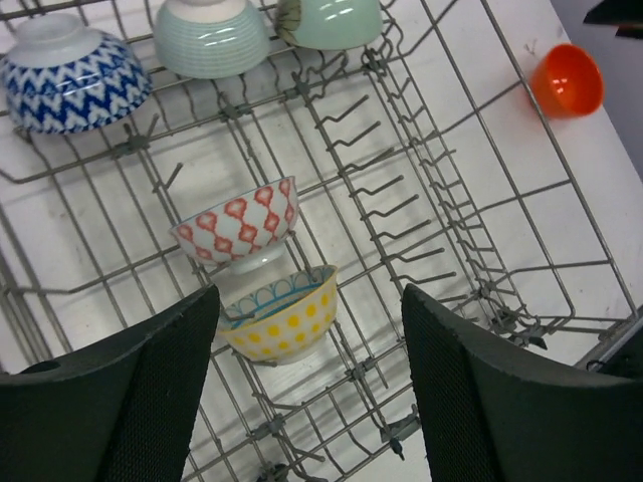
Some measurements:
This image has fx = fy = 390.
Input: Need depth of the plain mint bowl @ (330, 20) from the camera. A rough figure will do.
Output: Around 378 millimeters
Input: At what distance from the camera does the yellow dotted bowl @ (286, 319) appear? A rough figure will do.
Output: Around 292 millimeters
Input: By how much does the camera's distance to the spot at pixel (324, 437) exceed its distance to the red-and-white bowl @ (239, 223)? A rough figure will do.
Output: Around 136 millimeters
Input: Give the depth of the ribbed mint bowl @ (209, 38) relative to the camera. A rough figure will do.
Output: Around 341 millimeters
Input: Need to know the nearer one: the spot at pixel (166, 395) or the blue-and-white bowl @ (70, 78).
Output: The spot at pixel (166, 395)
